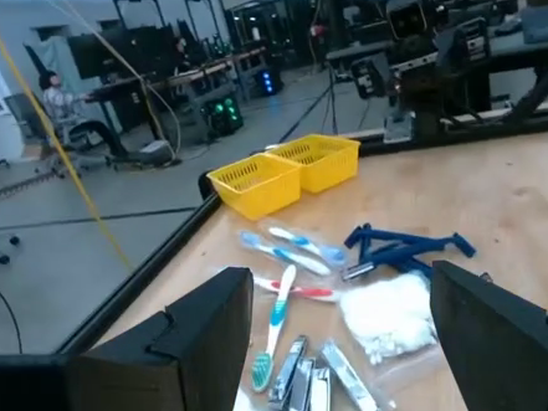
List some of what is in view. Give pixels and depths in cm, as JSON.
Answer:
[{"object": "packet", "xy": [390, 314], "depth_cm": 33.0}]

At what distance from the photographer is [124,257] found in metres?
2.653

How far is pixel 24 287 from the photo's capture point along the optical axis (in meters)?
2.668

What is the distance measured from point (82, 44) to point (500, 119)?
4831mm

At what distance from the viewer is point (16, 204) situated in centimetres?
450.4

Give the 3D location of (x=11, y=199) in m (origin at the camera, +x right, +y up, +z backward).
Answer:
(-2.948, 0.070, -4.728)

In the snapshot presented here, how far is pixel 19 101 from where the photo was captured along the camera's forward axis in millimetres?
5494

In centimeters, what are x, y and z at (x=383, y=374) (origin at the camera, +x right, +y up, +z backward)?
(8.4, -12.9, -30.2)

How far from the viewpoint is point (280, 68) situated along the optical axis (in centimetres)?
538.3

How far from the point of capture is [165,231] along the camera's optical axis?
2884 mm

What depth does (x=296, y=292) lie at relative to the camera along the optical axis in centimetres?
41.8

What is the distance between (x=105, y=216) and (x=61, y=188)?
1604 millimetres

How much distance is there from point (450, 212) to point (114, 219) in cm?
330.3

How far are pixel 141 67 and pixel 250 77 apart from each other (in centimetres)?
139.3

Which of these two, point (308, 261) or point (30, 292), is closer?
point (308, 261)

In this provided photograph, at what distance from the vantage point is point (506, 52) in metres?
1.037

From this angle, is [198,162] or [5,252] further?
[198,162]

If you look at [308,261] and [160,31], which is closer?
[308,261]
